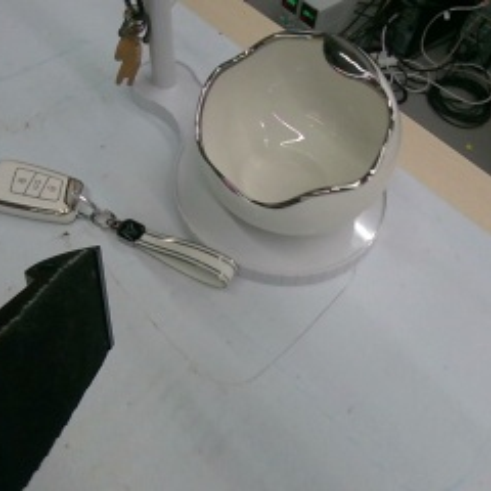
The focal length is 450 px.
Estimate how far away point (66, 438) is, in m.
0.25
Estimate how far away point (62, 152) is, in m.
0.35
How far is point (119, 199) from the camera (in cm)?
33.3
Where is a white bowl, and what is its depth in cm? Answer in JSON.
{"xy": [297, 109], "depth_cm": 32.6}
